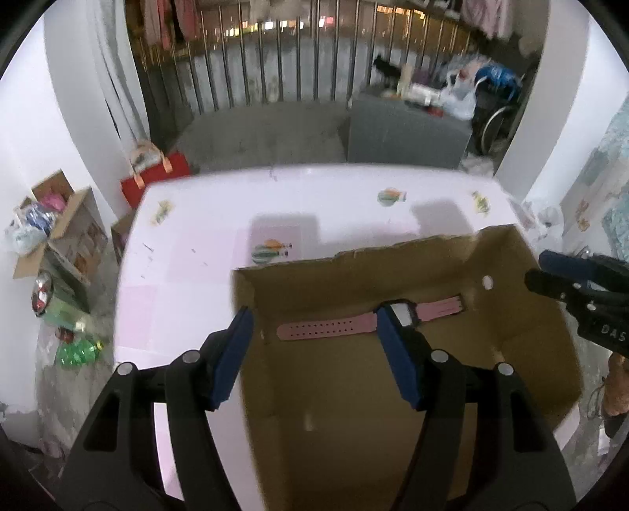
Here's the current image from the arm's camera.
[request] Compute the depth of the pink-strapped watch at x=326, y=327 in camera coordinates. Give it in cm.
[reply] That's 26.3 cm.
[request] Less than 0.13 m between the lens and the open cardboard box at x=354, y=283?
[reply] no
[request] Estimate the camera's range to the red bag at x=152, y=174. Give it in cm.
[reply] I'd estimate 88.2 cm.
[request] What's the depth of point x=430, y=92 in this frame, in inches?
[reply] 33.0 in, roughly.
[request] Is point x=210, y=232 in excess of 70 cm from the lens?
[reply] no
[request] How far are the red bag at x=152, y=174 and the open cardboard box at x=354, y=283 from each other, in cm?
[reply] They're about 109.2 cm apart.
